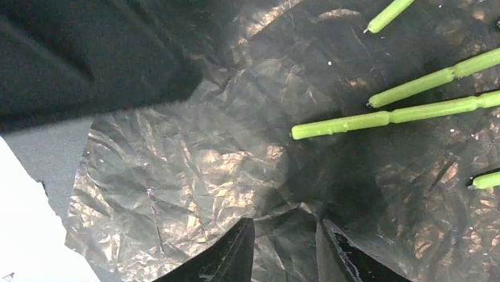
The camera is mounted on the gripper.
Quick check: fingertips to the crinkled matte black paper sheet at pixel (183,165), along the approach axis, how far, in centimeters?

Estimated 2.9 cm.

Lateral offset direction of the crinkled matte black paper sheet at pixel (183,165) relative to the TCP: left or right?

Left, I think.

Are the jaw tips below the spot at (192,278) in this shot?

No.

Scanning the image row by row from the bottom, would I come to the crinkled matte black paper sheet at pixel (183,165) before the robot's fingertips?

No.

